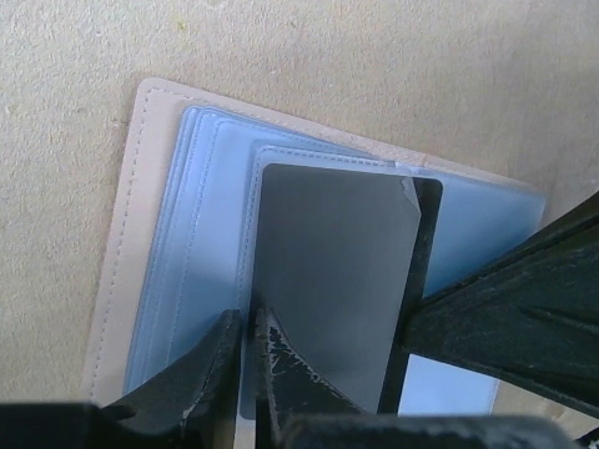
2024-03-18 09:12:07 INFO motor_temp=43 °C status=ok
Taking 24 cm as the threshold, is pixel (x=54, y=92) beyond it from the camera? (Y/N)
N.
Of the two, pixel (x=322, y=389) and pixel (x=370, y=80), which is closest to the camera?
Pixel (x=322, y=389).
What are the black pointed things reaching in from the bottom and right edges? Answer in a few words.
The gripper's fingers
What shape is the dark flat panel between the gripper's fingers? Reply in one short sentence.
It is a rectangle with rounded corners.
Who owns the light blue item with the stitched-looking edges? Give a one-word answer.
Unknown
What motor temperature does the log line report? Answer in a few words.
43 °C
